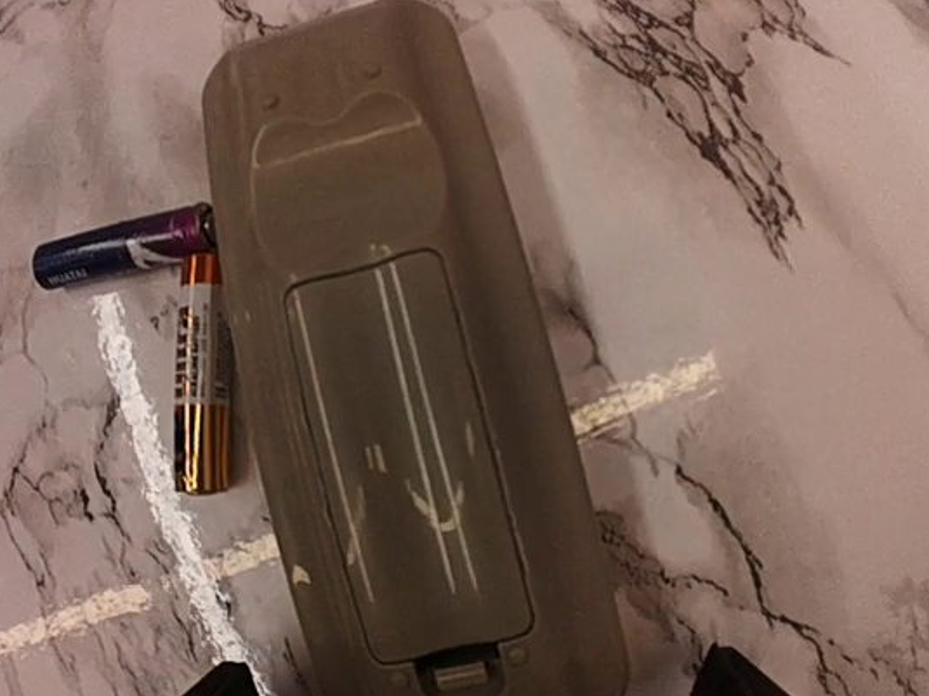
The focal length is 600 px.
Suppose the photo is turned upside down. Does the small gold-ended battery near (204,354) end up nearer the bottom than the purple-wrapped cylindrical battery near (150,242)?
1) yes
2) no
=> 2
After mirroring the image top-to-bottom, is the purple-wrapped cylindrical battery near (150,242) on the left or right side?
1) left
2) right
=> 1
